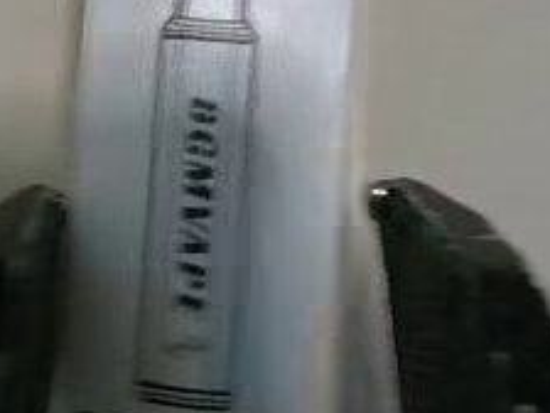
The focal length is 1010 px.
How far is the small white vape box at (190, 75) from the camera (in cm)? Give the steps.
Physical size ≈ 2.9 cm
Edges: (80, 68), (347, 85)
Size in the image = √((347 - 80)² + (85 - 68)²) = 268 px
Depth = focal length · physical size / size in the image = 1010 · 2.9 / 268 = 10.9 cm
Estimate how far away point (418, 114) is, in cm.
13.2
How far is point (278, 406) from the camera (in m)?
0.099
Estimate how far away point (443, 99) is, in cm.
13.3
